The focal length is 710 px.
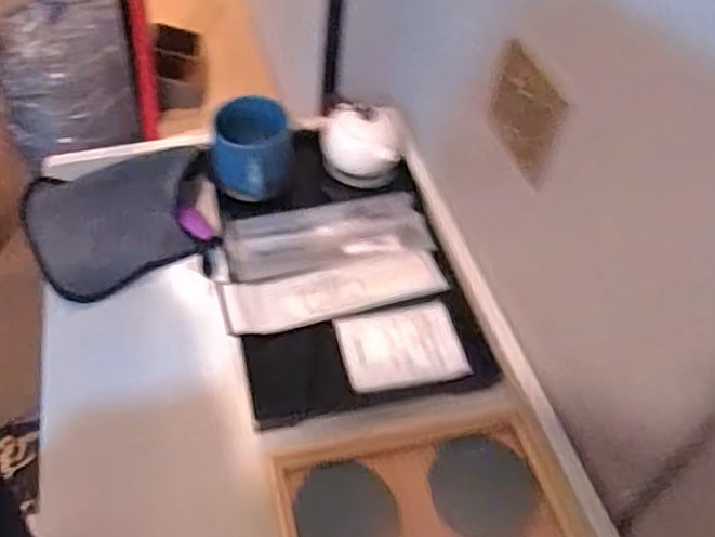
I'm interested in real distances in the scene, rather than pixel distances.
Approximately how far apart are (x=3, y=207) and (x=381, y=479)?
0.68 metres

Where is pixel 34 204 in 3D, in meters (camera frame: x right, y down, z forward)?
(-0.317, -0.061, 0.663)

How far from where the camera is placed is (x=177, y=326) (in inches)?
24.04

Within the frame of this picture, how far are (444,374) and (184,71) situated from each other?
0.56 m

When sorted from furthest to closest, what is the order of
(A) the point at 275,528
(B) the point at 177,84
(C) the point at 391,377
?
(B) the point at 177,84 → (C) the point at 391,377 → (A) the point at 275,528

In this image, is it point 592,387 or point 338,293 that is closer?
point 592,387

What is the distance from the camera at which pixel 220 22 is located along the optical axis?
107.4 centimetres

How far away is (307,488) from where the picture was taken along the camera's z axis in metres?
0.56

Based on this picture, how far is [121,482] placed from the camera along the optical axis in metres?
0.54

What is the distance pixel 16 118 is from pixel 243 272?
0.44 metres

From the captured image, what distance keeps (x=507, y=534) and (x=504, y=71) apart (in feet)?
1.06

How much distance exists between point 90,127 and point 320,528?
582 mm

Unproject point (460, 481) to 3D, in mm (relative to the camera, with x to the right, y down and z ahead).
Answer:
(71, 150, 565)

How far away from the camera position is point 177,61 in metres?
0.91

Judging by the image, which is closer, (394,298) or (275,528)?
(275,528)

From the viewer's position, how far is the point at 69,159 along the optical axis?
2.198 feet

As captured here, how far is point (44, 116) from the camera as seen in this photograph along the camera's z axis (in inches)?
33.55

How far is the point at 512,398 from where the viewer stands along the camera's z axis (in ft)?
1.97

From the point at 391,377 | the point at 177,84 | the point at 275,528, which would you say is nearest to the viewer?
the point at 275,528

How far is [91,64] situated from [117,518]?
54.3 centimetres

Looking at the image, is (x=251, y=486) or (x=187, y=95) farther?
(x=187, y=95)

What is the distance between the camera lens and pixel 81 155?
2.209 ft

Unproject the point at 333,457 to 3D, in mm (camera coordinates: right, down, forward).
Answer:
(-20, 138, 565)
